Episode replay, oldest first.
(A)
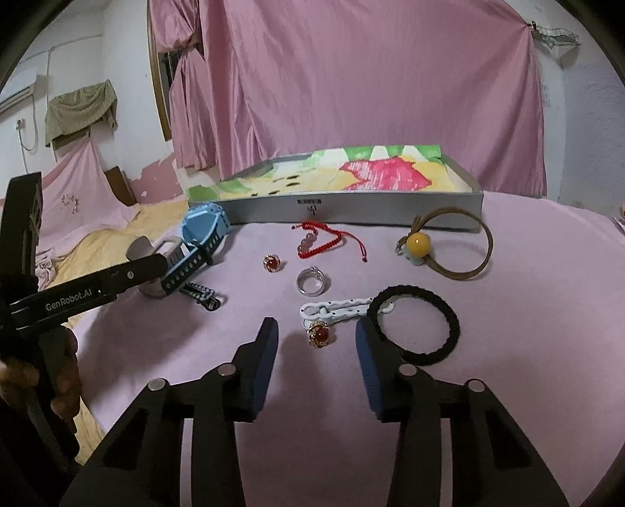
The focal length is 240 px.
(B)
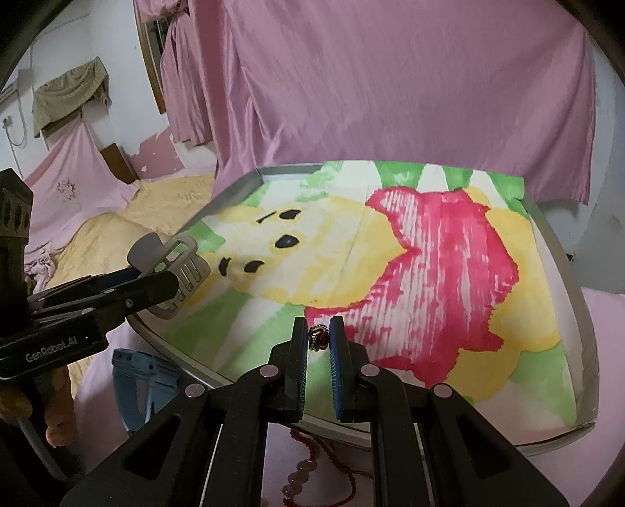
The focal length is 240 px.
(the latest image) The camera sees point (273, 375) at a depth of 0.071 metres.
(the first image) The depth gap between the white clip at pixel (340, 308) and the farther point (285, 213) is 0.095 metres.
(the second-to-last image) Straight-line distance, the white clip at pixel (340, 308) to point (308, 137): 0.969 metres.
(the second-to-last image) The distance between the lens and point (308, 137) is 0.931 metres.
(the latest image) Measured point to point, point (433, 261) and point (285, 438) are 0.167 metres apart.
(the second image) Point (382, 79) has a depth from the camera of 0.587 metres.
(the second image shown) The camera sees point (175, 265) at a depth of 0.155 metres.
